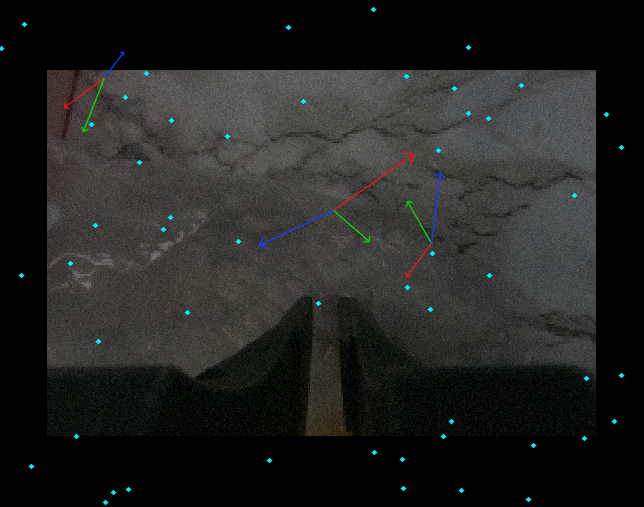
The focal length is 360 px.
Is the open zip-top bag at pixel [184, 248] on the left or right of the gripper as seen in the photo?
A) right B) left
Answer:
B)
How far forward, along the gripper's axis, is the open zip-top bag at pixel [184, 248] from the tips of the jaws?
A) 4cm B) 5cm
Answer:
B)
